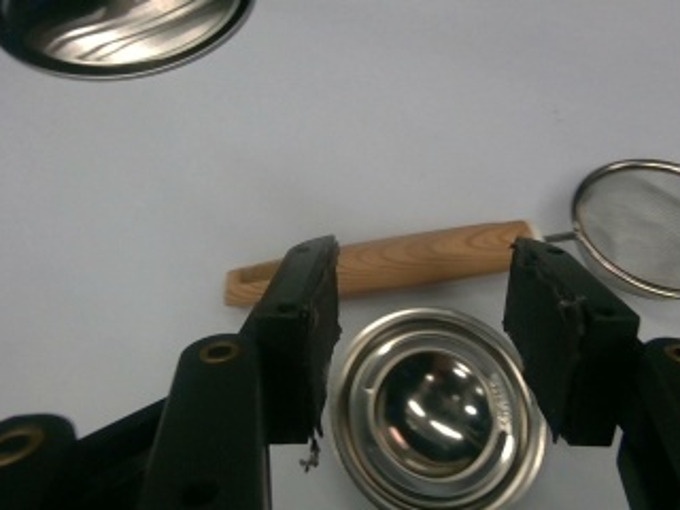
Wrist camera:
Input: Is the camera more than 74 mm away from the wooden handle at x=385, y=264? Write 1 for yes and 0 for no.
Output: 1
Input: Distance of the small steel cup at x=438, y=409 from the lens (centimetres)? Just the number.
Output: 15.5
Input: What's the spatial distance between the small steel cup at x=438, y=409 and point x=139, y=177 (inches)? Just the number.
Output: 6.5
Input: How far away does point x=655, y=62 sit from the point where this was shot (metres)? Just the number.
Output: 0.254
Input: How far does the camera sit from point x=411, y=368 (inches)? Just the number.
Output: 6.4
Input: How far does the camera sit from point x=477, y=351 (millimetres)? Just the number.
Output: 167
